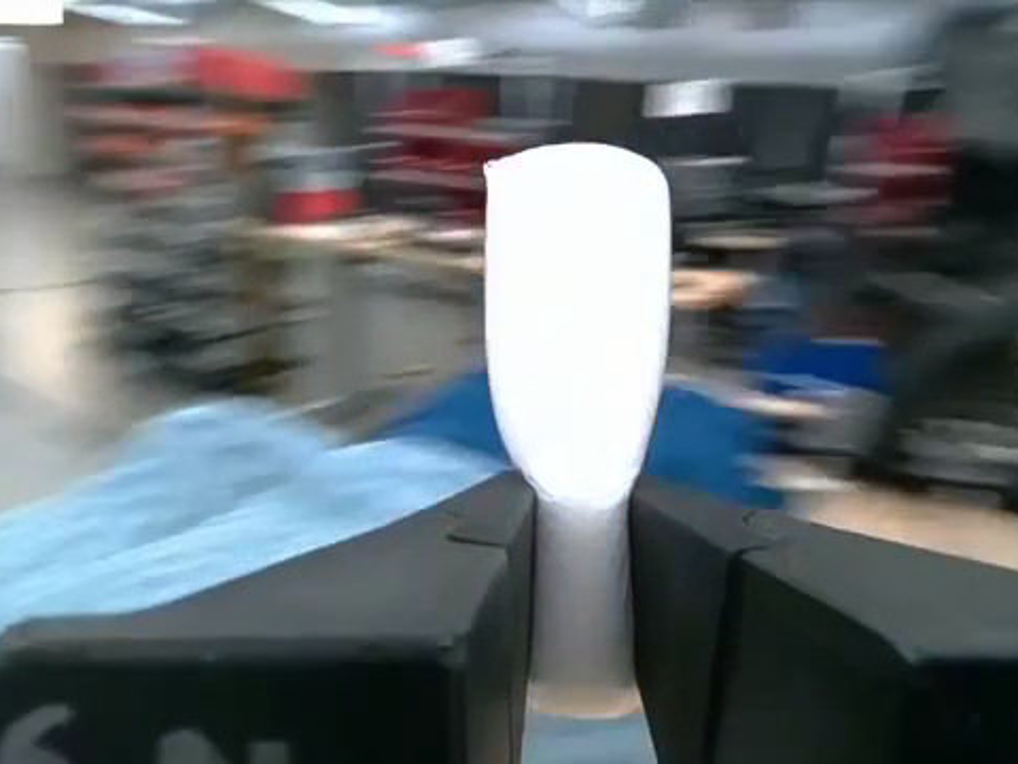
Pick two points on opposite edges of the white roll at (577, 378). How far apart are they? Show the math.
Real size ≈ 8.8 cm
Opposite edges: (577, 145), (577, 716)
Apparent size = 716 - 145 = 571 px
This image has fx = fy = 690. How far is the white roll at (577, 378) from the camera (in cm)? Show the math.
Distance = focal length * real size / apparent size = 690 * 8.8 / 571 = 10.6 cm
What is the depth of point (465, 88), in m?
3.90
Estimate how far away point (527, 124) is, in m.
3.87
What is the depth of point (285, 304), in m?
3.06
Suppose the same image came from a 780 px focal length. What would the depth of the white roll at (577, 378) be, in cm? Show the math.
Distance = focal length * real size / apparent size = 780 * 8.8 / 571 = 12.0 cm
